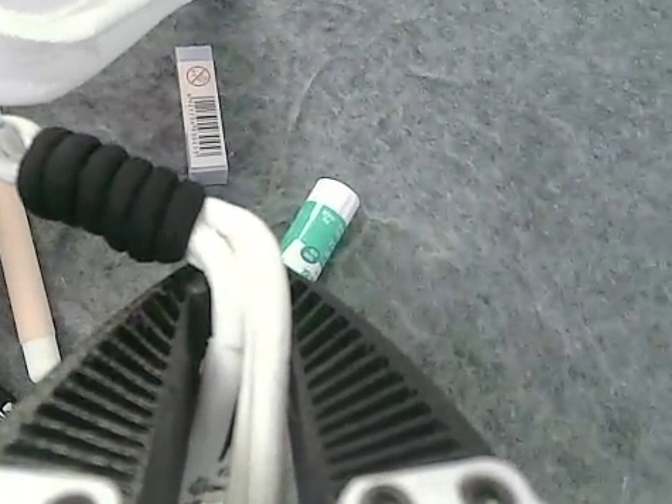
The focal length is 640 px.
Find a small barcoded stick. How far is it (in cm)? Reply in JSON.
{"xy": [200, 111], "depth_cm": 28.1}
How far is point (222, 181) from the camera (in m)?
0.271
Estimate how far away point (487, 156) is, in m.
0.302
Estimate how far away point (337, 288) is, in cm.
26.1
